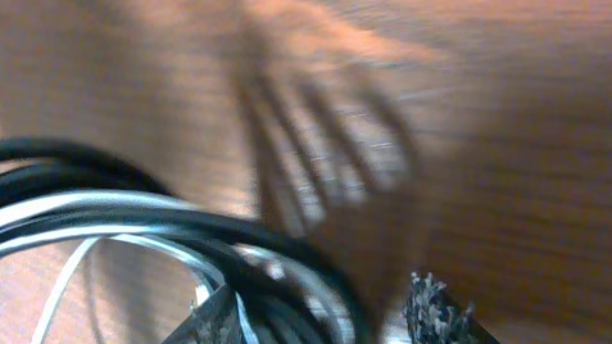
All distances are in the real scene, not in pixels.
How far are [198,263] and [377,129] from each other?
64 mm

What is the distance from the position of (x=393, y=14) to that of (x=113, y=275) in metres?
0.125

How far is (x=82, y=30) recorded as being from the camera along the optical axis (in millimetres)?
146

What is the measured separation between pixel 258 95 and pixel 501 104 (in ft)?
0.198

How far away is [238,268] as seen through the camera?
0.111 m

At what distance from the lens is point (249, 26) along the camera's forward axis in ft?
0.369

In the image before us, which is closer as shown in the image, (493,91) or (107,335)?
(493,91)

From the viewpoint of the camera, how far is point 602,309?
78 millimetres

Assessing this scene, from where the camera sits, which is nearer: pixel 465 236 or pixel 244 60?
pixel 465 236

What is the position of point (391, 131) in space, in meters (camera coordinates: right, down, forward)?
(0.020, -0.009, 0.096)

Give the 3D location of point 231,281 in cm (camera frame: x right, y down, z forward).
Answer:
(-2.0, 3.0, 11.2)

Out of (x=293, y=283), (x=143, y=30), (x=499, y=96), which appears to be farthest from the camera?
(x=143, y=30)

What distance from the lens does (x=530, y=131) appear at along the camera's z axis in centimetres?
8.2

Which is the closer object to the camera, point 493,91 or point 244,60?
point 493,91

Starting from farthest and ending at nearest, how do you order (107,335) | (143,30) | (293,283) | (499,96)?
1. (107,335)
2. (143,30)
3. (293,283)
4. (499,96)

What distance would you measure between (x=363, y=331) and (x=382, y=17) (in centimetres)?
7.5

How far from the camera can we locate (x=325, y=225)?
106mm

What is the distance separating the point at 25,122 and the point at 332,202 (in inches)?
5.39

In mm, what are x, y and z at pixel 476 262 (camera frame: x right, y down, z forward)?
(37, 20, 89)

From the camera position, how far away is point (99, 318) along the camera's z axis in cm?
15.3

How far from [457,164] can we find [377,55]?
1.21 inches

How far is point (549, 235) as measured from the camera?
0.082 m

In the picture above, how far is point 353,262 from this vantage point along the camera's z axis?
103 mm
